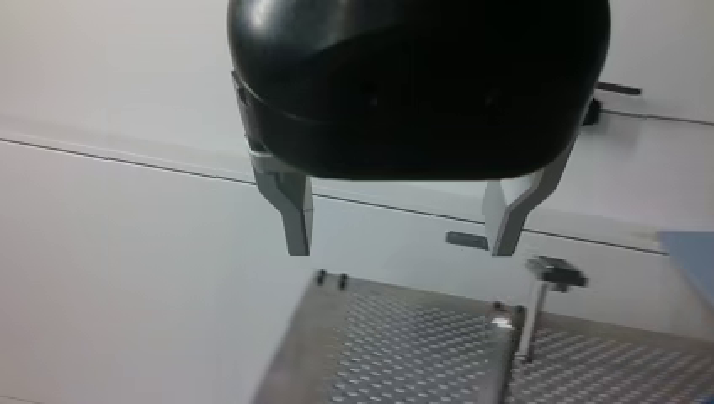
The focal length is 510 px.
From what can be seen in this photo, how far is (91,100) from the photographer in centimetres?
135.4

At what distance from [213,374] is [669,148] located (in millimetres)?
1278

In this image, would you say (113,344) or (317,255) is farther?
(113,344)

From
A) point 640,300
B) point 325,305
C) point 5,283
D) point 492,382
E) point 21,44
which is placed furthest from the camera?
point 21,44

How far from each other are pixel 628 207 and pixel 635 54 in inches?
15.17

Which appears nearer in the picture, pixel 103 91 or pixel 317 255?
pixel 317 255

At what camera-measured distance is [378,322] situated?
1.891 feet

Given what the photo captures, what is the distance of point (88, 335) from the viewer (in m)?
1.258

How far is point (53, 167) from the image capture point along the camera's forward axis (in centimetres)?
117.0

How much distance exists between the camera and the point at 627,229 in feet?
4.091

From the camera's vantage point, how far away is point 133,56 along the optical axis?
131.8 cm

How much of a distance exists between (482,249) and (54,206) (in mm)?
988

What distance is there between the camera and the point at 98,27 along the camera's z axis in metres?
1.310

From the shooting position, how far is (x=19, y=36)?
52.43 inches

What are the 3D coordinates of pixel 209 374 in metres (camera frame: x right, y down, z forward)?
(-0.376, 0.385, 1.261)

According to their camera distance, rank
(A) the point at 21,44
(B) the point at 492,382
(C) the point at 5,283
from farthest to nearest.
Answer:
1. (A) the point at 21,44
2. (C) the point at 5,283
3. (B) the point at 492,382

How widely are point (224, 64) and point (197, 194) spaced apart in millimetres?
363

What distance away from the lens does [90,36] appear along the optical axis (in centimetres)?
131.6

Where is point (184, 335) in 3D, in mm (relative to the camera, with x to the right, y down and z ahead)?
(-432, 286, 1244)

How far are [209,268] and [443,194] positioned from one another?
2.004 ft

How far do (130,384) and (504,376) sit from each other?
129.2 centimetres

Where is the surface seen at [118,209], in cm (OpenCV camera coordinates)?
(-56.2, -1.9, 118.2)

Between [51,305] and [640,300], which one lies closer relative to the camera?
[640,300]
